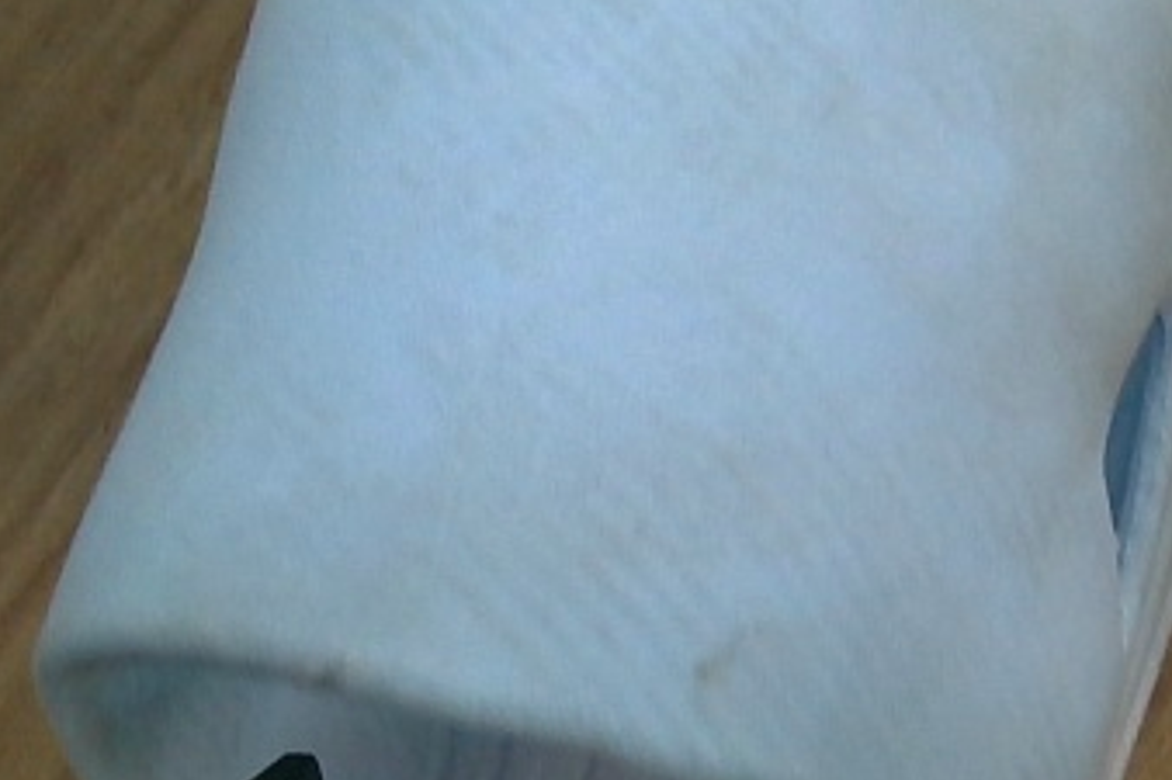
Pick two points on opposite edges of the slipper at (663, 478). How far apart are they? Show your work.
Actual size ~ 9.3 cm
Opposite edges: (173, 315), (1163, 645)
Size in the image = sqrt((1163 - 173)**2 + (645 - 315)**2) = 1044 px
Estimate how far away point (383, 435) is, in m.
0.09
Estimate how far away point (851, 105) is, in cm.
10.0
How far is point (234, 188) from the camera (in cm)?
10.4
